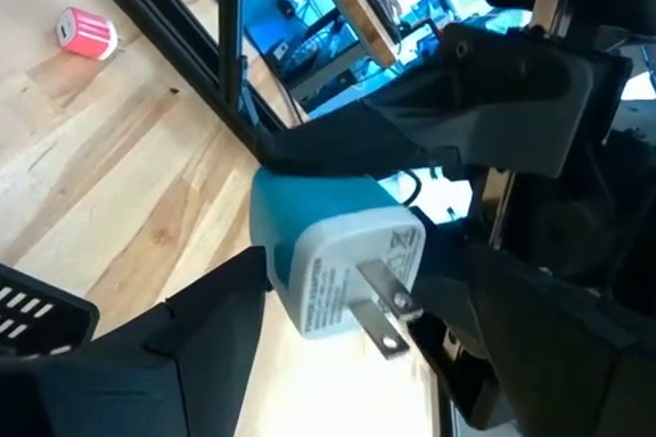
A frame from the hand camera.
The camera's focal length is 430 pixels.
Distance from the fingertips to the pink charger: 35 centimetres.
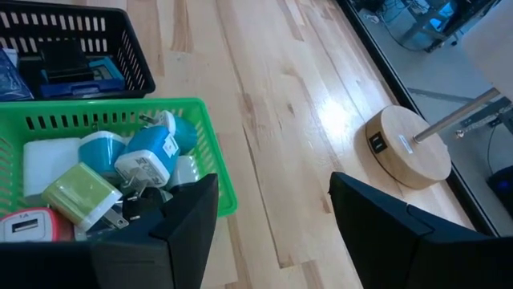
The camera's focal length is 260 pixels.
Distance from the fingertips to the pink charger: 15 centimetres.
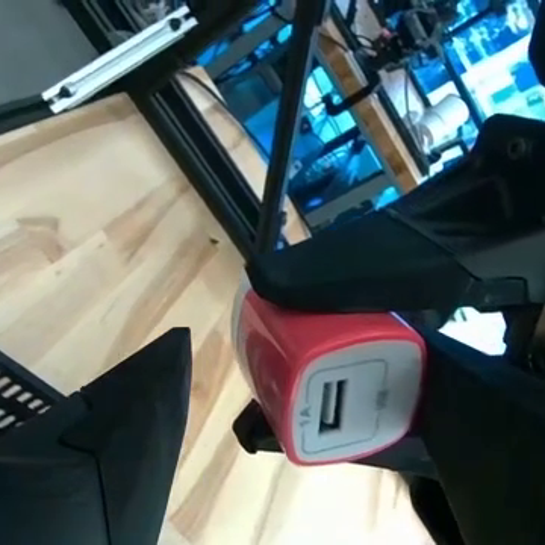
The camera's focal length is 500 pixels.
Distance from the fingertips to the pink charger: 2 centimetres.
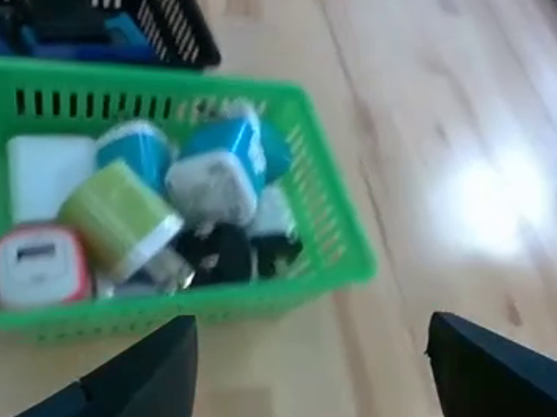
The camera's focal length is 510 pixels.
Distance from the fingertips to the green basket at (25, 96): 18 centimetres.
